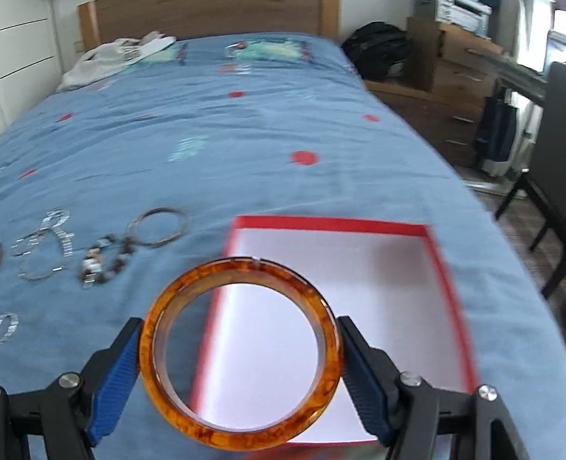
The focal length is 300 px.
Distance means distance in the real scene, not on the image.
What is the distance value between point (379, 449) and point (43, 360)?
0.979 feet

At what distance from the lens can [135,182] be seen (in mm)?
396

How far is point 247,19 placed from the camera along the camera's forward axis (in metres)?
1.336

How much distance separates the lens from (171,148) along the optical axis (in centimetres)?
48.5

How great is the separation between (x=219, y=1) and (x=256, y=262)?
174.8cm

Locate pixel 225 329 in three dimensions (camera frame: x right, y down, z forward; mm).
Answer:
(-47, 84, 234)

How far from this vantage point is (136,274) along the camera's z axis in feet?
0.881

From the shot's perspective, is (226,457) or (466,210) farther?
(466,210)

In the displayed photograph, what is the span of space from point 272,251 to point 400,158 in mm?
335

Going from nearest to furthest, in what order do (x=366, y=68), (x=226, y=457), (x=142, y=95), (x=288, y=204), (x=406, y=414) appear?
(x=406, y=414), (x=226, y=457), (x=288, y=204), (x=142, y=95), (x=366, y=68)

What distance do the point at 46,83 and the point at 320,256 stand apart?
2.041 meters

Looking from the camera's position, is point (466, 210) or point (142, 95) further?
point (142, 95)

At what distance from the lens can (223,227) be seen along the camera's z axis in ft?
1.093

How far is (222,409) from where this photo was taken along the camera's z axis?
186 mm

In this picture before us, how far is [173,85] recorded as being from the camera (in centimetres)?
82.8

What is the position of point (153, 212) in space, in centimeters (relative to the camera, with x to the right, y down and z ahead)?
(-16.4, -2.4, 34.8)

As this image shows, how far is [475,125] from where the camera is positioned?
1.428m

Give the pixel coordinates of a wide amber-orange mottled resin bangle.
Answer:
(241, 362)
